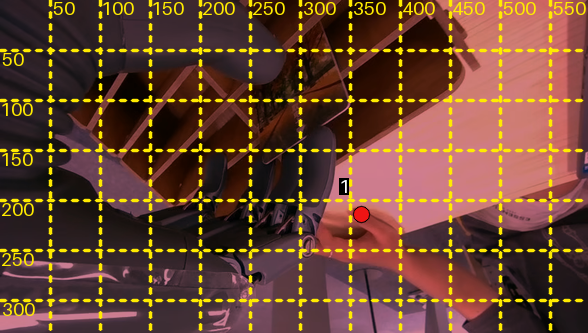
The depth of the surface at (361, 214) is 0.417 m.
